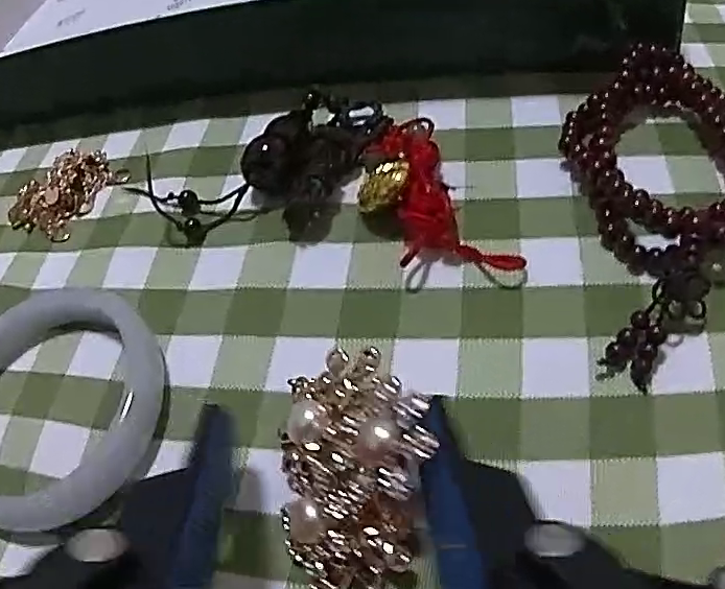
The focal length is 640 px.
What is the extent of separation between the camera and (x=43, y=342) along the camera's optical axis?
169 millimetres

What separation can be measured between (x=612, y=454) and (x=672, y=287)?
0.130 feet

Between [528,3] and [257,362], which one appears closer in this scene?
[257,362]

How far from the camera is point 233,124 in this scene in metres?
0.210

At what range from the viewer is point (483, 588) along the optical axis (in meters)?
0.075

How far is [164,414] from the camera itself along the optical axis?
147 millimetres

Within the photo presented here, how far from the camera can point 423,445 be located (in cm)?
11.8

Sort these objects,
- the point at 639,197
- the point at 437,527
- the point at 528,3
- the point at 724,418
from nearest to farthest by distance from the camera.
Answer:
the point at 437,527
the point at 724,418
the point at 639,197
the point at 528,3

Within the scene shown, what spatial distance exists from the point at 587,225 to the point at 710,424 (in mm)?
61

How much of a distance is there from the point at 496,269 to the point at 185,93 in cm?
13.8

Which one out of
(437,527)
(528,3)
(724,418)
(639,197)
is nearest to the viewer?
(437,527)

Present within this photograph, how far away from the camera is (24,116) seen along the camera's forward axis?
23.9 centimetres

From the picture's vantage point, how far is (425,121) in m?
0.182

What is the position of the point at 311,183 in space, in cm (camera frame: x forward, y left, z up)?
(17.2, 1.4, 3.0)

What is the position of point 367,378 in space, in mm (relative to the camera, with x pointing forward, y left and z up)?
(139, -1, -18)

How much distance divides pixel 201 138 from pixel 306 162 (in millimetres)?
53

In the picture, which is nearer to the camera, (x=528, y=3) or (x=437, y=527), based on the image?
(x=437, y=527)

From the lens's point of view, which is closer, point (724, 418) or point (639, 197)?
point (724, 418)

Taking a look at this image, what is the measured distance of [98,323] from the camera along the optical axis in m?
0.166

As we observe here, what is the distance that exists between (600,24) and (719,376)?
11.2 centimetres

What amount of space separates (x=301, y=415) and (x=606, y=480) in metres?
0.065

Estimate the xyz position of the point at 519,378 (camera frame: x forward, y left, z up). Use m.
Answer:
(0.136, -0.034, -0.018)

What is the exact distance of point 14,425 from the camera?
152 mm
